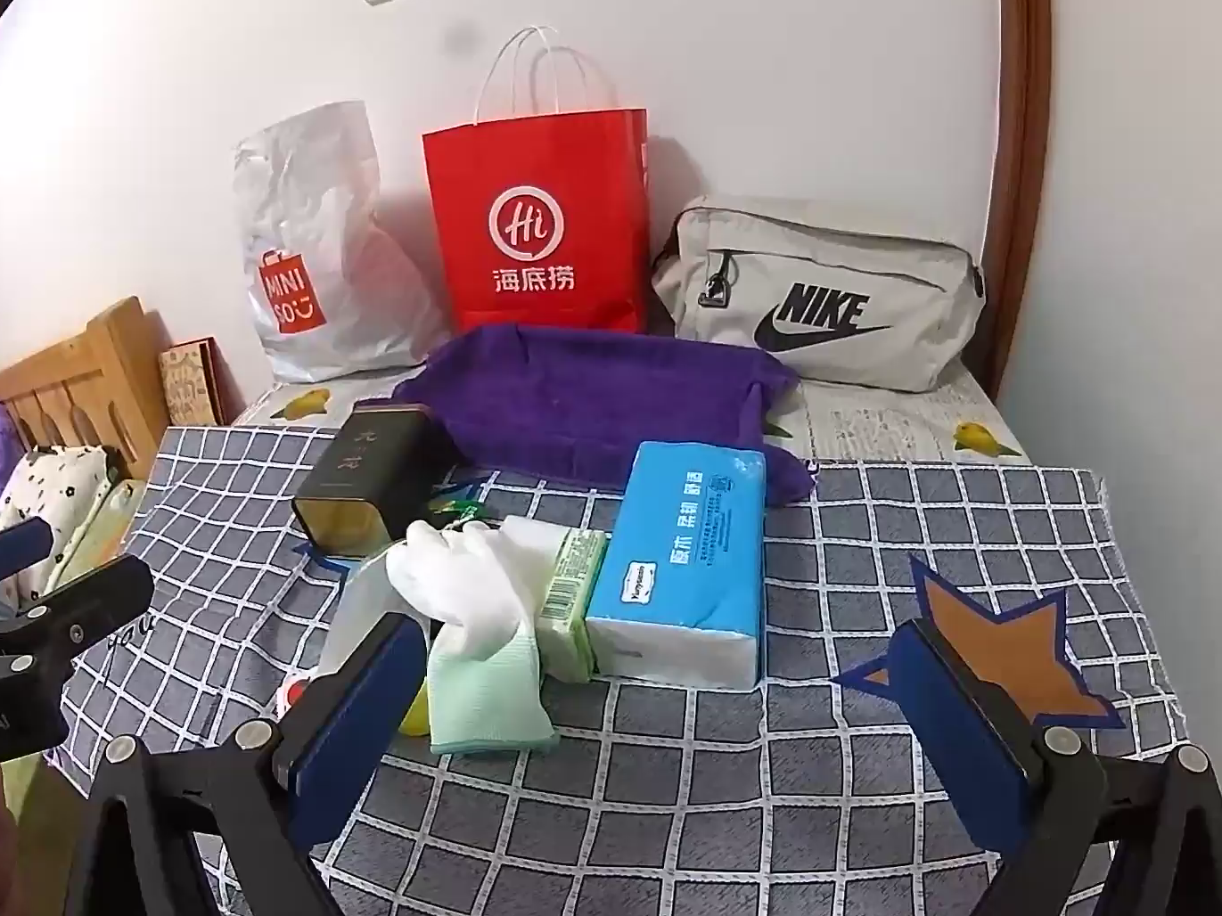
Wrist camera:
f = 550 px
If a slot were just wide enough for the blue tissue pack to pass through, could the white plastic bag at (340,299) pass through it too? no
If the left arm grips the blue tissue pack across its width and the right arm grips the white plastic bag at (340,299) the same way, which arm's gripper is open wider, left arm or right arm? right arm
